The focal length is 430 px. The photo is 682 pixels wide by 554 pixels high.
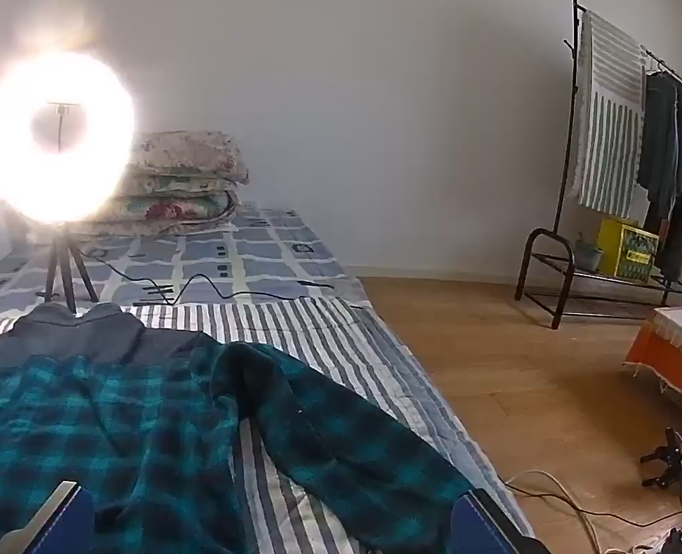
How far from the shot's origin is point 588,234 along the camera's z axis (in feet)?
7.16

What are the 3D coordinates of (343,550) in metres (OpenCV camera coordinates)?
(0.010, 0.224, 0.305)

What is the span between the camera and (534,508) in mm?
766

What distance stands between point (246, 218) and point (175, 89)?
0.68 metres

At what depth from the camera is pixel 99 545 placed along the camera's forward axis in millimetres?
251

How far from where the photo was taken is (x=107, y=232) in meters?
1.22

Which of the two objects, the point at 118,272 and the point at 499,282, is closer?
the point at 118,272

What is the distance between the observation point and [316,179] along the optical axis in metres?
1.92

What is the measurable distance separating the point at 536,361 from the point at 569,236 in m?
1.09

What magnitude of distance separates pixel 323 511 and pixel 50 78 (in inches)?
32.70

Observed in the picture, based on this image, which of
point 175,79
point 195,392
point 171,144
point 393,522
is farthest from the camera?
point 175,79

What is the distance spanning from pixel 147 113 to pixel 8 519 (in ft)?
5.62

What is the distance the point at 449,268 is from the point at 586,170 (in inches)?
37.83

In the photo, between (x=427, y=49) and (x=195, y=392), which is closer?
(x=195, y=392)

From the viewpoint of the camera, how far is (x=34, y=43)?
116.4 cm

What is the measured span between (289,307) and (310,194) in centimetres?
123.4

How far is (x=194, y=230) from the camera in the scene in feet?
4.31

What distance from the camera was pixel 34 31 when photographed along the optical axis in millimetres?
1149

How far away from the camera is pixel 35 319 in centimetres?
59.5

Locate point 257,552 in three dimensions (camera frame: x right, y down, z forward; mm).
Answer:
(-63, 223, 294)

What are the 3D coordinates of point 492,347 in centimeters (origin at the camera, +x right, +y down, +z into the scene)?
(55.6, 23.3, 148.2)

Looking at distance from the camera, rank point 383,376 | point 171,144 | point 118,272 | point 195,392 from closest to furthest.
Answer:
point 195,392
point 383,376
point 118,272
point 171,144

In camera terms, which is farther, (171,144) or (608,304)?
(608,304)
